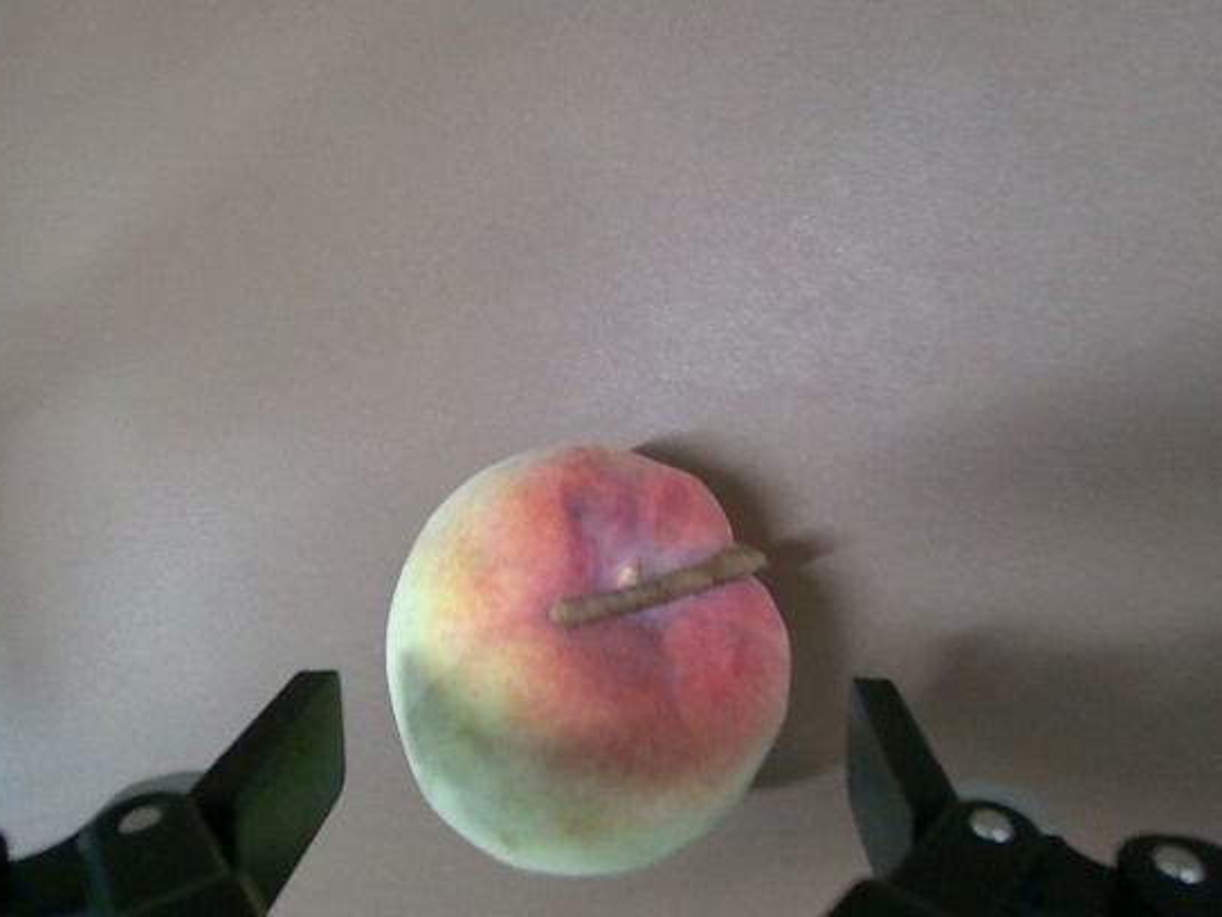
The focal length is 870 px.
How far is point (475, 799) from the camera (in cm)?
14.8
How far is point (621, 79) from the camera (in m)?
0.212
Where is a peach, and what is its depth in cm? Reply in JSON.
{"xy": [580, 749], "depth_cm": 14.6}
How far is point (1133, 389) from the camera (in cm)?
16.9
